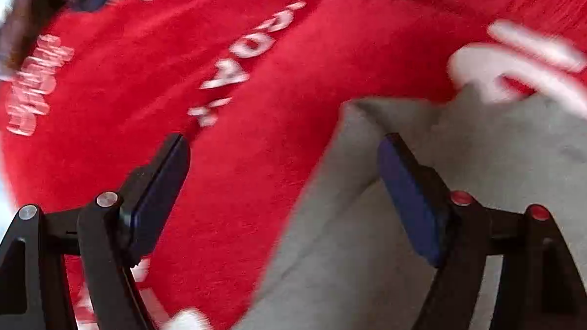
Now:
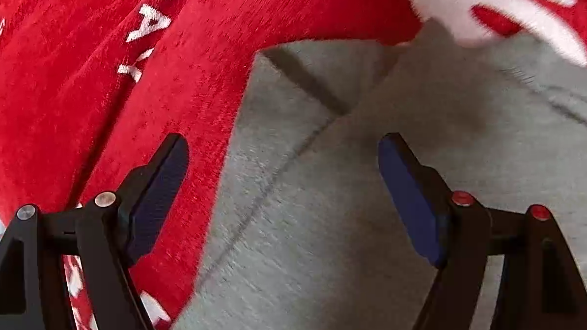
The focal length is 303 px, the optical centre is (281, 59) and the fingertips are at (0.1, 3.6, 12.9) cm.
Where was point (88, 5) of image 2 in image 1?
[163, 51]
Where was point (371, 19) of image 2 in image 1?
[418, 86]
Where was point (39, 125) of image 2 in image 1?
[97, 150]
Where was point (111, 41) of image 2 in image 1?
[185, 87]
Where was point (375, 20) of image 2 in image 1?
[421, 86]
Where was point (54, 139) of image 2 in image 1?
[113, 164]
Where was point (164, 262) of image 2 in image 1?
[210, 283]
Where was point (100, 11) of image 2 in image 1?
[176, 59]
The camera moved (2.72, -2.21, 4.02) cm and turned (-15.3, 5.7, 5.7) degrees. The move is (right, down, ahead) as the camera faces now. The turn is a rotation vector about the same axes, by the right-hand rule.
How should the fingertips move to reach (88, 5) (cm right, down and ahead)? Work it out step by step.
Same point in image 1: (163, 51)
Lens distortion: too large to triangulate
Depth by eye ≈ 25.4 cm
Right of the camera ≈ -19.3 cm
Down from the camera ≈ -5.4 cm
Offset = (right, down, depth) − fingertips = (-19.3, -5.4, 25.4) − (0.1, 3.6, 12.9) = (-19.4, -9.0, 12.5) cm
Would the fingertips close on that exact spot? no
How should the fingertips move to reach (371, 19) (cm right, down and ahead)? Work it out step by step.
Same point in image 1: (418, 86)
Lens distortion: too large to triangulate
Depth by eye ≈ 17.3 cm
Right of the camera ≈ 5.3 cm
Down from the camera ≈ -2.4 cm
Offset = (right, down, depth) − fingertips = (5.3, -2.4, 17.3) − (0.1, 3.6, 12.9) = (5.2, -6.0, 4.4) cm
Would the fingertips close on that exact spot? no
